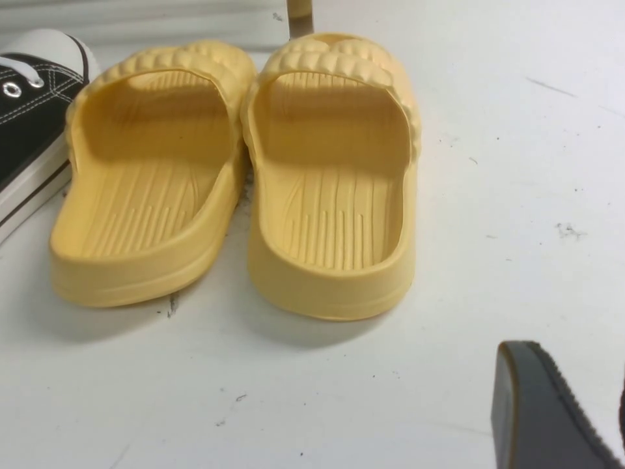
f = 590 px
The spot at (323, 83) lies at roughly 36.2 centimeters from the camera.
The depth of the spot at (361, 155) is 33.0 centimeters.
Between the spot at (531, 198) and the spot at (407, 429), the lens is nearest to the spot at (407, 429).
A string stretched from the spot at (323, 83) to the spot at (458, 354) would measure 18.8 centimeters.
The image puts the spot at (458, 354) at a depth of 25.6 centimeters.
Seen from the camera, the spot at (354, 161) lies at a depth of 32.7 centimeters.
The estimated depth of the spot at (354, 189) from the camera is 31.2 centimeters.
Taking depth into account, the spot at (354, 189) and the spot at (531, 198) are 10.0 centimeters apart.
